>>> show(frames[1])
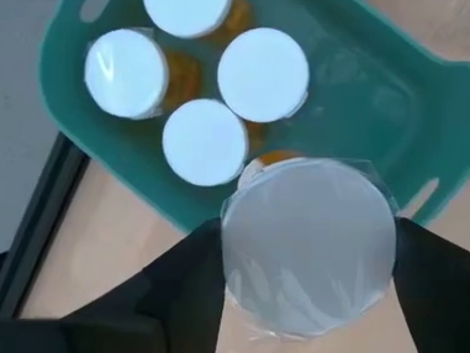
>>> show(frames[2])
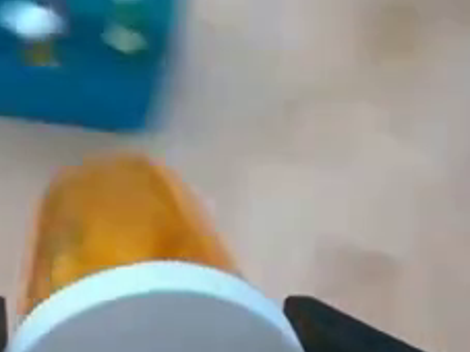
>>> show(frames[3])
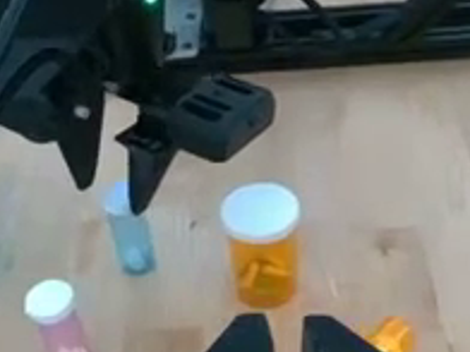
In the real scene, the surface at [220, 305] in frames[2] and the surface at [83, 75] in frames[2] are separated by 355 millimetres, point to point.
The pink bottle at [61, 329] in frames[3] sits 413 millimetres from the camera.
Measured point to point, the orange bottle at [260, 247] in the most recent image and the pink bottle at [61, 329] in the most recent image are 118 millimetres apart.
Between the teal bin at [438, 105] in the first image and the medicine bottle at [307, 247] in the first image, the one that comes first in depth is the medicine bottle.
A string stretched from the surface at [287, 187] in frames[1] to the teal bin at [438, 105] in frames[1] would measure 163 millimetres.
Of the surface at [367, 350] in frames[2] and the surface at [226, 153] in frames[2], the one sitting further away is the surface at [226, 153] in frames[2].
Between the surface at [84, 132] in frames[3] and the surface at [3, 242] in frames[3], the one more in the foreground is the surface at [84, 132] in frames[3].
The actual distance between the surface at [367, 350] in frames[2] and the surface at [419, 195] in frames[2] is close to 362 millimetres.
